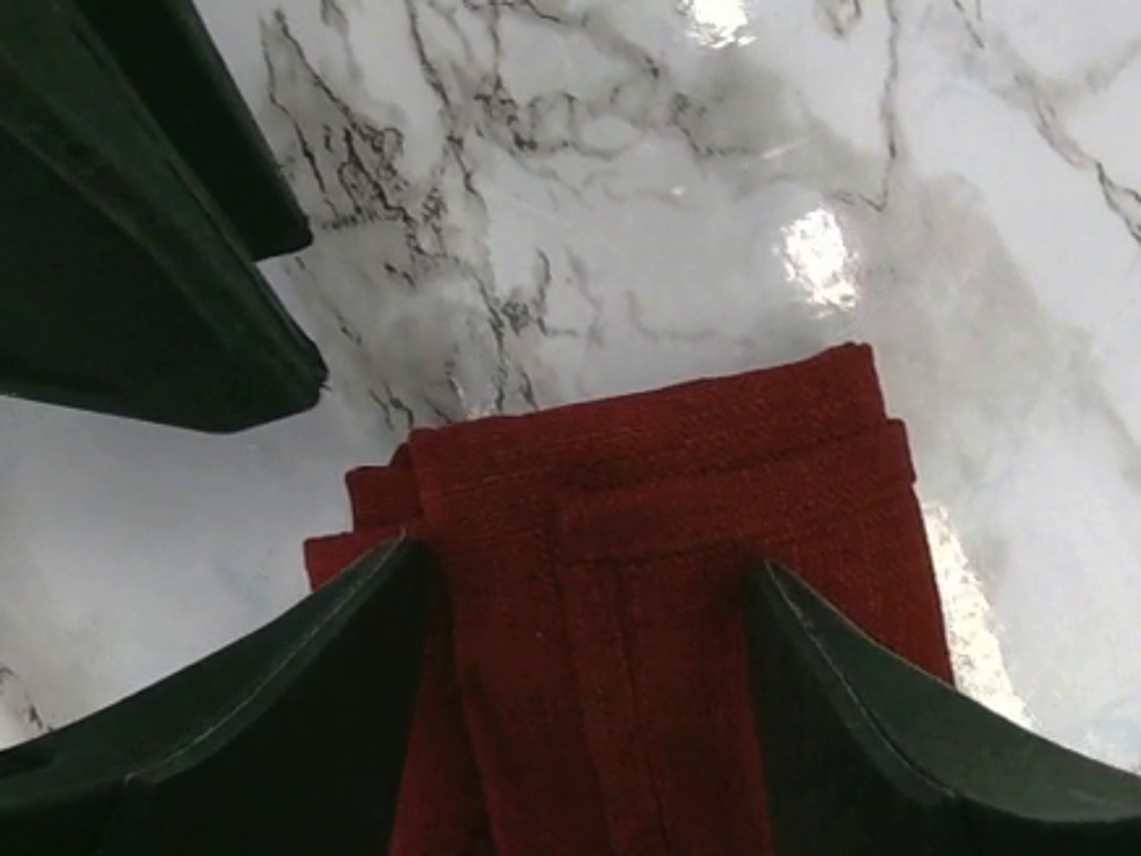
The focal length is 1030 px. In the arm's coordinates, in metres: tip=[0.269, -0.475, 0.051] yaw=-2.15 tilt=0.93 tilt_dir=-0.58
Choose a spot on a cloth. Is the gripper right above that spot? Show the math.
Cloth: at (579, 849)
Going straight down, the gripper lands at: (575, 586)
Gap right in the image ≈ 0.001 m
Gap up in the image ≈ -0.040 m
Image right, in the arm's axes = (cos(yaw), sin(yaw)) = (cos(-2.15), sin(-2.15)) = (-0.547, -0.837)
Image up, in the arm's axes = (-sin(yaw), cos(yaw)) = (0.837, -0.547)
Move = gap right · image right + gap up · image up = 0.001 · (-0.547, -0.837) + (-0.040) · (0.837, -0.547) = (-0.034, 0.021) m
Goal = tip + move = (0.269, -0.475) + (-0.034, 0.021) = (0.235, -0.454) m
Distance to move = √((-0.034)² + 0.021²) = 0.040 m
Lined up (within 0.02 m)? 0.040 ≥ 0.02, so no
